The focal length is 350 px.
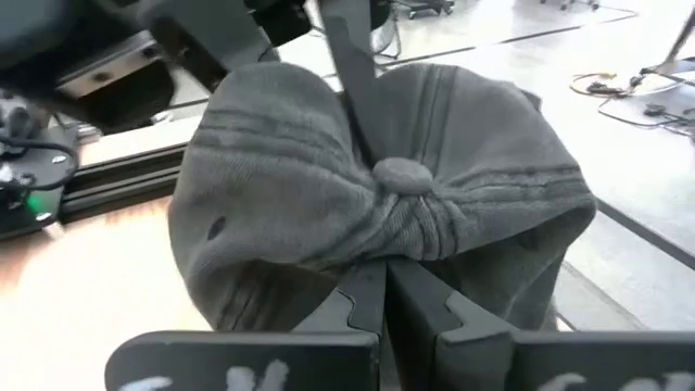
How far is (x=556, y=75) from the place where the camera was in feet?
9.273

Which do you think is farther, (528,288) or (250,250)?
(528,288)

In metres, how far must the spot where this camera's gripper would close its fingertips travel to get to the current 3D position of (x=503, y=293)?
0.044

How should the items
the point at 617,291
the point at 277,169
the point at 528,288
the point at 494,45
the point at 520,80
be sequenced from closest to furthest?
the point at 277,169, the point at 528,288, the point at 617,291, the point at 520,80, the point at 494,45

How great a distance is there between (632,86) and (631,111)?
39.1 cm

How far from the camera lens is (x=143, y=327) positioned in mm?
259

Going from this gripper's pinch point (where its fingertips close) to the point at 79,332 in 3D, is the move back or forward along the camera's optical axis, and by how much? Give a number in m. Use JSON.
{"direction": "forward", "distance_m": 0.147}

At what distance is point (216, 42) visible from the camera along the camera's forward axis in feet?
0.350

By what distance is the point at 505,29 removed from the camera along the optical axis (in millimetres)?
3746

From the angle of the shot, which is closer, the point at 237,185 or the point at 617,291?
the point at 237,185

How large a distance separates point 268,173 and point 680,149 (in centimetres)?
268.8

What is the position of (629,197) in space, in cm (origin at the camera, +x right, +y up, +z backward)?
(134.9, 0.1, -167.9)

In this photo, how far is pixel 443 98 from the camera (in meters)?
0.121

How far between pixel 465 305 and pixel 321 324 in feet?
0.092

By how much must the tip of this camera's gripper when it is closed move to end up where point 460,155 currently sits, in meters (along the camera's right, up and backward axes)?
(0.026, 0.032, -0.007)

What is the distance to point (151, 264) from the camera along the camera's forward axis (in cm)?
30.6

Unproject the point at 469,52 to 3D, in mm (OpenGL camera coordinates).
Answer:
(1107, 1321, -3208)

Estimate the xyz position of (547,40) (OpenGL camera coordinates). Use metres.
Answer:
(1.972, 1.549, -3.458)

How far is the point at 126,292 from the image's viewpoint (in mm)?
283

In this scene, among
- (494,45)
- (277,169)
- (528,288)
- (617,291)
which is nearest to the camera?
(277,169)

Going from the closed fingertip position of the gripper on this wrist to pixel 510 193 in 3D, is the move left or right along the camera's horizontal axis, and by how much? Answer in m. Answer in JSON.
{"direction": "right", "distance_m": 0.038}

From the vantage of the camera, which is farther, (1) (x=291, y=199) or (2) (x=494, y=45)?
(2) (x=494, y=45)

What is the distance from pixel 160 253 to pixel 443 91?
0.959 feet

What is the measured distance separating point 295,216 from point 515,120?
77 millimetres

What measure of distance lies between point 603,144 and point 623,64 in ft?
4.763

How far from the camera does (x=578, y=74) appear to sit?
2.821 meters

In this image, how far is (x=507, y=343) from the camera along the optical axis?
38 mm
